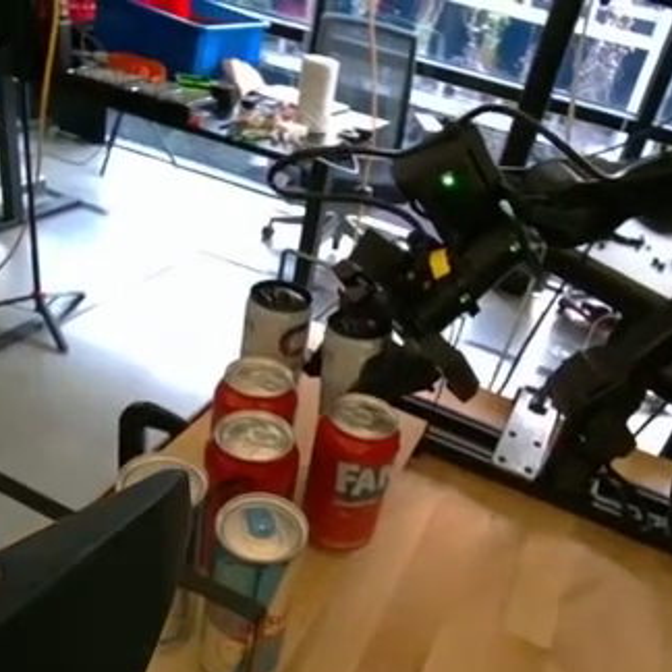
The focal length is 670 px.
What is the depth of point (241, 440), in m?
0.451
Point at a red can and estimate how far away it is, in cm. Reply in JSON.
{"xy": [355, 442], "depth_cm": 48.9}
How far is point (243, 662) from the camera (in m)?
0.407
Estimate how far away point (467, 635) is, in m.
0.561
